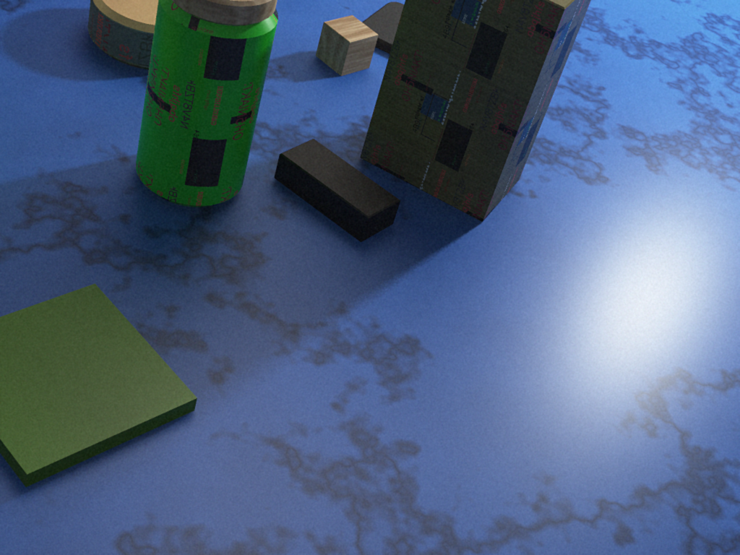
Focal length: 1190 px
farther from lens, the cube at pixel column 346, row 45 or the box at pixel column 337, row 189: the cube
the box at pixel column 337, row 189 measured length: 8 cm
the cube at pixel column 346, row 45 width: 4 cm
spatial distance the cube at pixel column 346, row 45 to the tile at pixel column 78, row 384: 37 cm
the tile at pixel column 78, row 384 camera range: 57 cm
